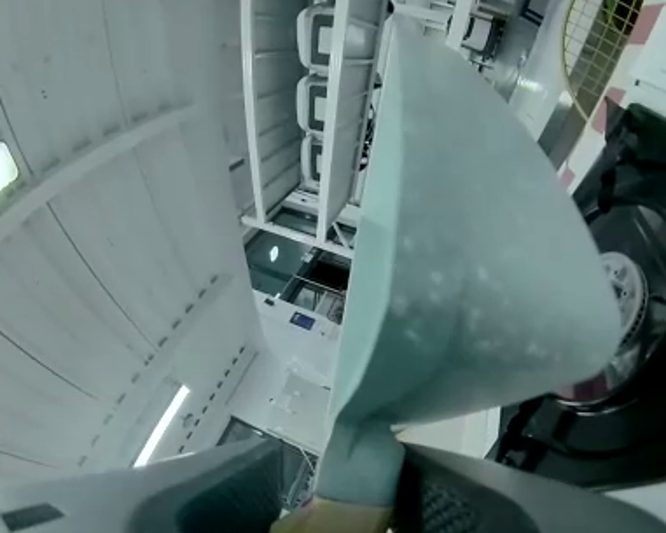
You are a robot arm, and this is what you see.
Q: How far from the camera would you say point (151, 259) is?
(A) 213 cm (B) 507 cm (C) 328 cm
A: (A) 213 cm
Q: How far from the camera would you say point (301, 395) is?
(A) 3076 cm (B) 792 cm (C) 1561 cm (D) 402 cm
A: (D) 402 cm
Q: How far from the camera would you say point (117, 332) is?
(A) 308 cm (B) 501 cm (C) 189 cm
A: (C) 189 cm
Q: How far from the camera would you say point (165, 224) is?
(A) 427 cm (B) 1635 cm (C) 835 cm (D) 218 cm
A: (D) 218 cm
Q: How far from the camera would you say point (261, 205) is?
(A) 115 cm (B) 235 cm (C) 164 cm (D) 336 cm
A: (C) 164 cm
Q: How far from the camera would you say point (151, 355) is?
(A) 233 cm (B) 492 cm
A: (A) 233 cm
